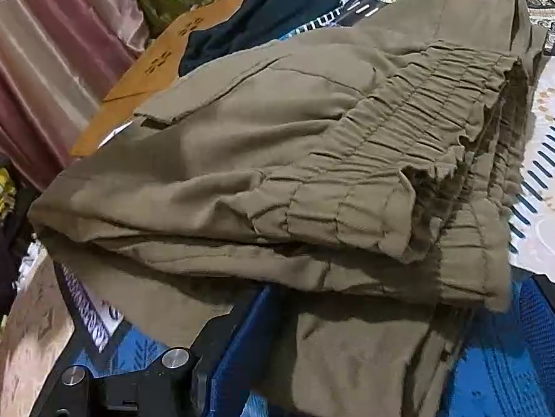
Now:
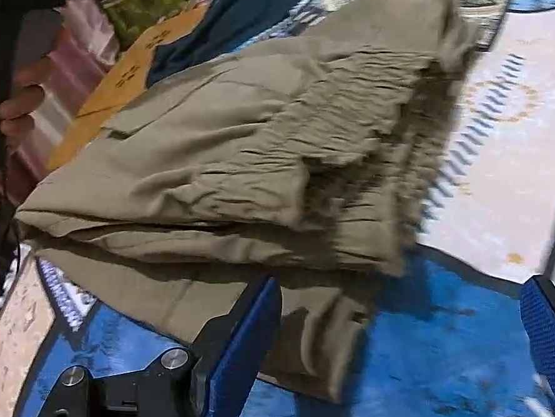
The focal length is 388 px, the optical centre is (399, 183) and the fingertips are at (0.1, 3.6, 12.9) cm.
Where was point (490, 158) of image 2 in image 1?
out of view
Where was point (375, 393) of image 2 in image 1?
out of view
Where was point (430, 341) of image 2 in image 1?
[524, 377]
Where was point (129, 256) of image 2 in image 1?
[168, 271]
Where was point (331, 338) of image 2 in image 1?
[420, 382]
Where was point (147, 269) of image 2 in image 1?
[189, 289]
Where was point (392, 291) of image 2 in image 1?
[491, 325]
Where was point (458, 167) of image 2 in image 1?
[541, 180]
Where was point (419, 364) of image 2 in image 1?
[515, 403]
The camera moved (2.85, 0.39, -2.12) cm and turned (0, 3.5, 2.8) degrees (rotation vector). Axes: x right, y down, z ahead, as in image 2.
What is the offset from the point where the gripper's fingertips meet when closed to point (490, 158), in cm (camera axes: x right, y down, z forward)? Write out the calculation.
Match in image 1: out of view, so can't triangulate
Depth by eye ≈ 22.3 cm
Right of the camera = (x - centre x) × depth / focal length = (490 - 399) × 22.3 / 388 = 5.2 cm
Down from the camera = (y - centre y) × depth / focal length = (158 - 183) × 22.3 / 388 = -1.4 cm
From the fingertips = (right, down, depth) - fingertips = (5.2, -1.4, 22.3) - (0.1, 3.6, 12.9) = (5.1, -5.0, 9.4) cm
Between the fingers? no
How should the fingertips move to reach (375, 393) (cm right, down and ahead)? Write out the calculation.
Match in image 1: out of view, so can't triangulate
Depth by eye ≈ 12.6 cm
Right of the camera ≈ -0.9 cm
Down from the camera ≈ 7.6 cm
From the fingertips = (right, down, depth) - fingertips = (-0.9, 7.6, 12.6) - (0.1, 3.6, 12.9) = (-1.0, 4.0, -0.3) cm
Between the fingers? no
